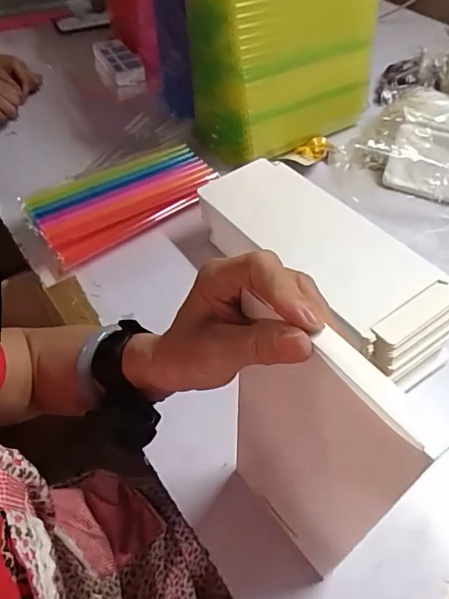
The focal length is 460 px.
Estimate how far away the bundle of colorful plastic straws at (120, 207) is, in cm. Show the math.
Edge pixels: (42, 239), (199, 157)
Real size ≈ 26.4 cm
Apparent size = √((199 - 42)² + (239 - 157)²) = 177 px
Distance from the camera = focal length · real size / apparent size = 460 · 26.4 / 177 = 68.6 cm
